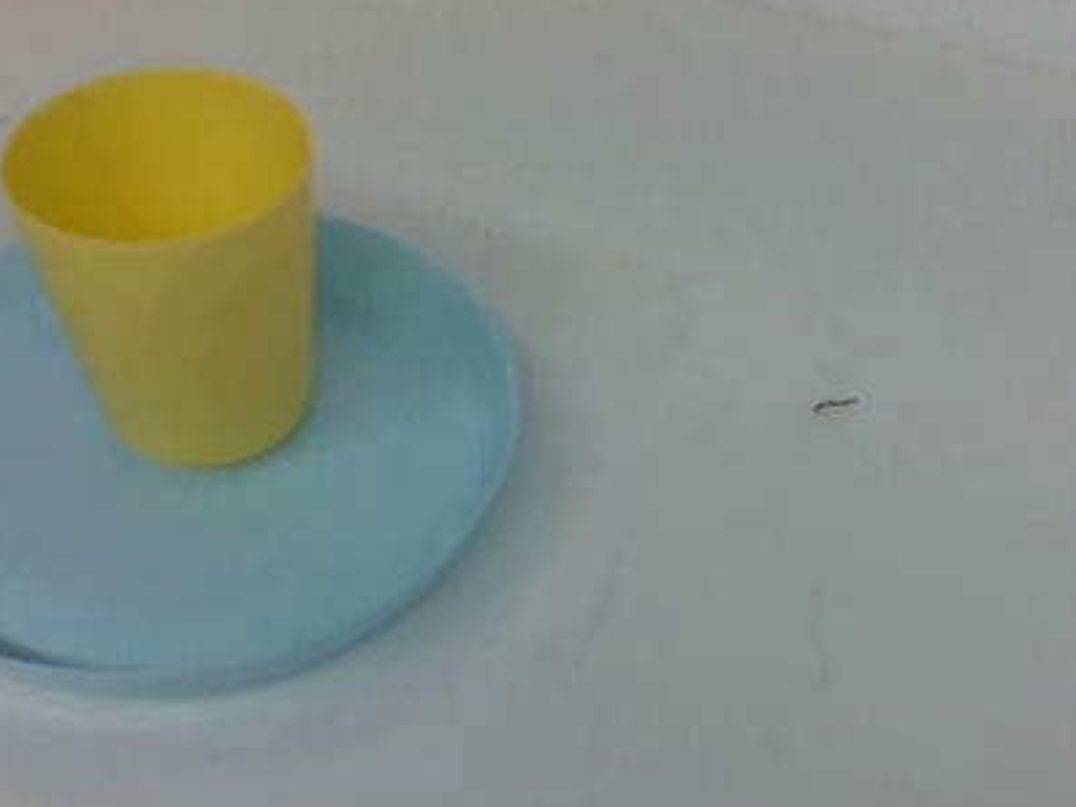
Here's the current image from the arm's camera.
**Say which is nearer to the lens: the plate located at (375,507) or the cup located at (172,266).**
The cup is in front.

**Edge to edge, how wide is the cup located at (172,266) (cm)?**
That'd be about 6.8 cm.

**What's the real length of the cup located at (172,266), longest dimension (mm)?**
Approximately 101 mm.

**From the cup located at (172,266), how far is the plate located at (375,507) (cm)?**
9.1 cm

